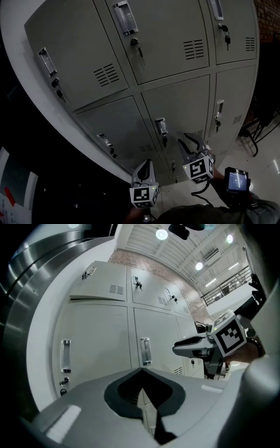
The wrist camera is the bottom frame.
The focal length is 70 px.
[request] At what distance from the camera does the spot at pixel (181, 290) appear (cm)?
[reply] Roughly 187.3 cm.
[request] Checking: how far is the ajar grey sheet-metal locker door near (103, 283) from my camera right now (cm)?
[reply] Roughly 25.5 cm.
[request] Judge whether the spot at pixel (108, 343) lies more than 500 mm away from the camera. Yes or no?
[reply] No.
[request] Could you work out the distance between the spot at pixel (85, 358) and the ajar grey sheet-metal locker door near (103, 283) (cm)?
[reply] Roughly 34.7 cm.
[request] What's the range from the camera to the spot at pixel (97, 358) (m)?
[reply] Roughly 0.179 m.
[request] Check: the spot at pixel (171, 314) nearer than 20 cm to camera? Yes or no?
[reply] No.
